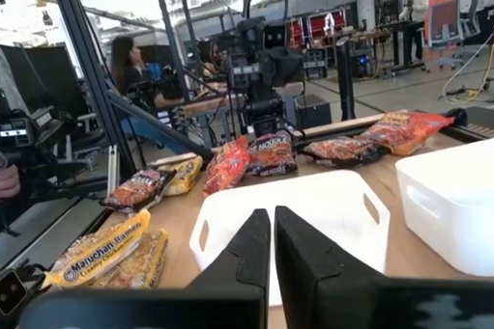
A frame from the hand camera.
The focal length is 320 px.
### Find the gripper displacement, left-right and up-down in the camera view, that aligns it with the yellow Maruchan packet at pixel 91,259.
left by 17.8 cm, down by 17.0 cm

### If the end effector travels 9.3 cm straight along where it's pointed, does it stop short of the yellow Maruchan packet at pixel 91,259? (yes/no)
yes

